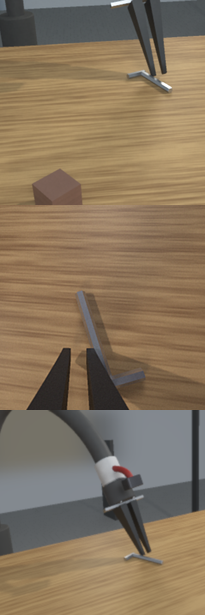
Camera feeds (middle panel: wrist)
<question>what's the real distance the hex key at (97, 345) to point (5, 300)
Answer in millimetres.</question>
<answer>My estimate is 95 millimetres.</answer>
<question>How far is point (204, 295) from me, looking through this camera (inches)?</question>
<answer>Estimated at 6.5 inches.</answer>
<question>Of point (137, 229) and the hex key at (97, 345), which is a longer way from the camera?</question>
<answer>Point (137, 229) lies farther out.</answer>
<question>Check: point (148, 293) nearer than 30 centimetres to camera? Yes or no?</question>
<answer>yes</answer>
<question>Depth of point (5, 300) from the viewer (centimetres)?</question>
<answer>The camera is 16.2 centimetres from point (5, 300).</answer>
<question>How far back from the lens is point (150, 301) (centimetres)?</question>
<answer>Depth: 16.3 centimetres.</answer>
